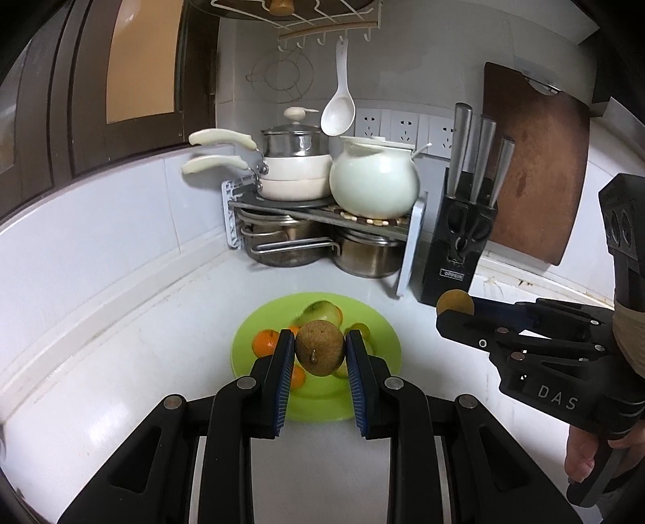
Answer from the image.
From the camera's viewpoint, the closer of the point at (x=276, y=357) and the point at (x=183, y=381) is the point at (x=276, y=357).
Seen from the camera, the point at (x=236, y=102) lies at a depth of 44 centimetres.
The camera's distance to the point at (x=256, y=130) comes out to 49 centimetres.
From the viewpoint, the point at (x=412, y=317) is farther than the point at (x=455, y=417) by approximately 33 centimetres.
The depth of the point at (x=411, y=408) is 6 centimetres.
